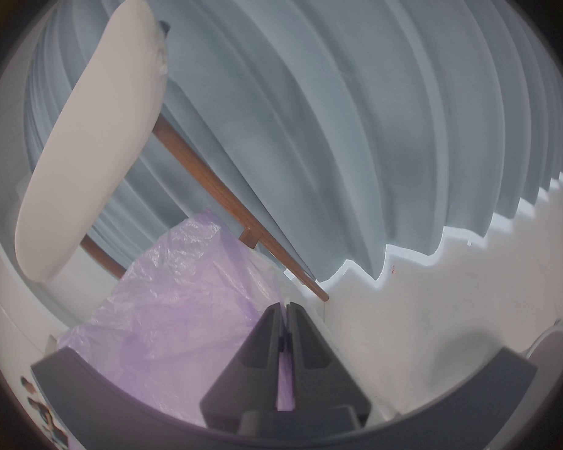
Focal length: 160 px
does the point at (174,111) exceed 15 centimetres in distance from the camera
yes
Determine whether the point at (331,251) is positioned at a distance of less than 20 centimetres from the camera.
no
Can you tell if the point at (405,179) is closer to the camera than the point at (144,168)?
yes
